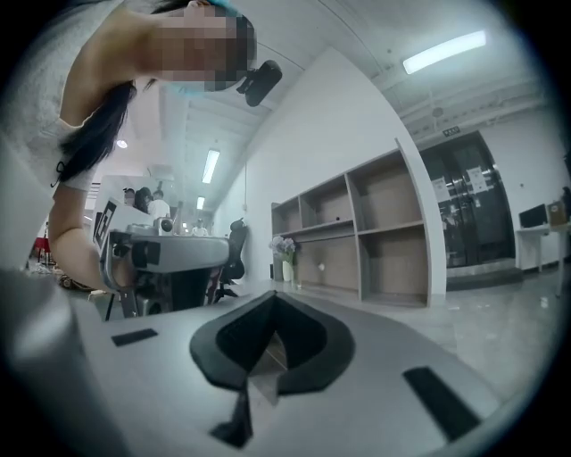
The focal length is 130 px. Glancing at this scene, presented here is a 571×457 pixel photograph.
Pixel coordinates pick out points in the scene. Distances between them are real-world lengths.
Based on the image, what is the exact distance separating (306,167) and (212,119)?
186.3 cm

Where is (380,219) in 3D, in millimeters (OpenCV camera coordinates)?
(434, -43, 528)

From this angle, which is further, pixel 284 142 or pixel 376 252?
pixel 284 142

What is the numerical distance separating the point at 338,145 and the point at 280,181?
645mm

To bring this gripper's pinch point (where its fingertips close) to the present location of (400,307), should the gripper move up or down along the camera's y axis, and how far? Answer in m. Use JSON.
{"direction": "down", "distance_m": 0.209}

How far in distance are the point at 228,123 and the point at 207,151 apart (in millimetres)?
801

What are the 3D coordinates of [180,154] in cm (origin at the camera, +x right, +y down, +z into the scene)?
(-198.6, -142.9, 204.3)

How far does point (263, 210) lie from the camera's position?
4.963 feet

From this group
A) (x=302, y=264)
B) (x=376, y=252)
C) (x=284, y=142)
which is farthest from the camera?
(x=284, y=142)

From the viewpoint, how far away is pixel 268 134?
1.535m

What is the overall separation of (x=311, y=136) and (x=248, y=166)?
138.8 cm

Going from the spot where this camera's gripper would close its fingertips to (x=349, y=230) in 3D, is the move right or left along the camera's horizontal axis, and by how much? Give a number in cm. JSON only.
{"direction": "right", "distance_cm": 33.7}

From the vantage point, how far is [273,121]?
1467 millimetres

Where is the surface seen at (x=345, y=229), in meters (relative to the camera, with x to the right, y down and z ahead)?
(0.318, 0.006, 0.652)

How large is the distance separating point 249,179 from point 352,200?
5.711 ft

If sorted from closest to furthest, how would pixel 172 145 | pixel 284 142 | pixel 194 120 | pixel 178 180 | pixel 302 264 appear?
1. pixel 302 264
2. pixel 284 142
3. pixel 194 120
4. pixel 172 145
5. pixel 178 180

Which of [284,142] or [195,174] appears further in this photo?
[195,174]

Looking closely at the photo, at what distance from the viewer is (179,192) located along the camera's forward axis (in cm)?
327.3

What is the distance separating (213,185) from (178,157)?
4.332 feet

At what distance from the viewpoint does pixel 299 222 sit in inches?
37.73

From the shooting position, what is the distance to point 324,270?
77.9 centimetres

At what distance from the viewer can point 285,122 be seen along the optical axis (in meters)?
1.227

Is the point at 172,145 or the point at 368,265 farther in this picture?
the point at 172,145

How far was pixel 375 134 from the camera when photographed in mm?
541

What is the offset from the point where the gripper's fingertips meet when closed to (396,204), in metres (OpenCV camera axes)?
(0.489, -0.155, 0.365)

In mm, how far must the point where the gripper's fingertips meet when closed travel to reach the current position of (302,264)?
860

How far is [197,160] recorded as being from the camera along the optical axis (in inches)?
94.54
